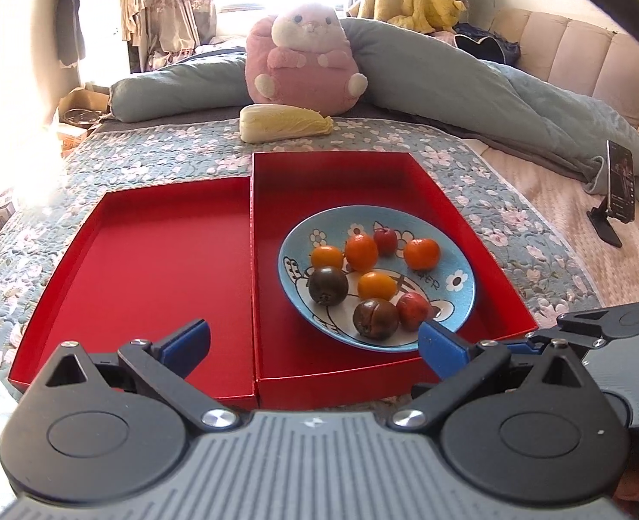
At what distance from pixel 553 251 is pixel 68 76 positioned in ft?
8.867

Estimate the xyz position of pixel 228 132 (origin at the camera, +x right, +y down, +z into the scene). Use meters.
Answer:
(-0.209, -0.291, 0.680)

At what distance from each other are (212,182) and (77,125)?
1838 mm

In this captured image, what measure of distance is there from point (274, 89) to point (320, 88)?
0.114 m

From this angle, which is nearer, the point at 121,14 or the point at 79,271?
the point at 79,271

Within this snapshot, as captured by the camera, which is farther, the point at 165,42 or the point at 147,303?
the point at 165,42

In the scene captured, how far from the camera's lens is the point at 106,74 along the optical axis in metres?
1.788

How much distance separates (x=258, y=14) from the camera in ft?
6.188

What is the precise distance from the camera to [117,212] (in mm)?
420

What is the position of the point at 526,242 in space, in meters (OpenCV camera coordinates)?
(0.311, -0.024, 0.410)

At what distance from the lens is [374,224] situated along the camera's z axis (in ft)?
1.288

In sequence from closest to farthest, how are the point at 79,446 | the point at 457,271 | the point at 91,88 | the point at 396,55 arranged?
the point at 79,446
the point at 457,271
the point at 396,55
the point at 91,88

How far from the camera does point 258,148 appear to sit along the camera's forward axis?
24.10 inches

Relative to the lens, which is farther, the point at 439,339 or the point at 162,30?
the point at 162,30

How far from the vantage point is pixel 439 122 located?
0.803 m

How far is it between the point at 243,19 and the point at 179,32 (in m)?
0.499

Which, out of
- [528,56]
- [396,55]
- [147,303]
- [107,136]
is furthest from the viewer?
[528,56]

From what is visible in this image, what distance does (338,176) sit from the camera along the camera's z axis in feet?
1.521

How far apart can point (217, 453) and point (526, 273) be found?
16.91 inches

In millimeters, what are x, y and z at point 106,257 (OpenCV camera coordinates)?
(-273, 0, 348)

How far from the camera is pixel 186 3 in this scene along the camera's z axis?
5.305ft

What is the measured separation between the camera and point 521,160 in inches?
26.76

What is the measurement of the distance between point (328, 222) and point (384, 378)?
0.207 m
